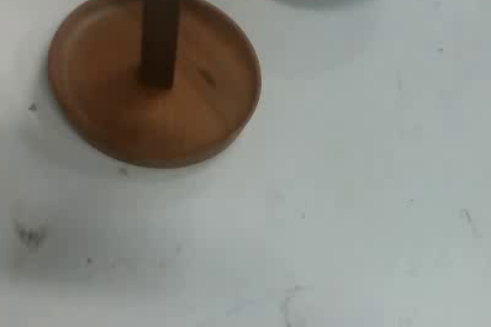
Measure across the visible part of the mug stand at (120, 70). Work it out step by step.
Actual span ≈ 14.1 cm
Edge pixels: (60, 103), (224, 15)
Span in pixels = √((224 − 60)² + (103 − 15)²) = 186 px
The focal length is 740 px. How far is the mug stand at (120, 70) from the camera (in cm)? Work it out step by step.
Distance = focal length × actual span ÷ span in pixels = 740 × 14.1 ÷ 186 = 56.1 cm
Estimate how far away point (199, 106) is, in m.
0.535
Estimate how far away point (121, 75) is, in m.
0.532
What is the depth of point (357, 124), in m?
0.572
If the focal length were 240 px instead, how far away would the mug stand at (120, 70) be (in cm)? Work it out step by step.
Distance = focal length × actual span ÷ span in pixels = 240 × 14.1 ÷ 186 = 18.2 cm
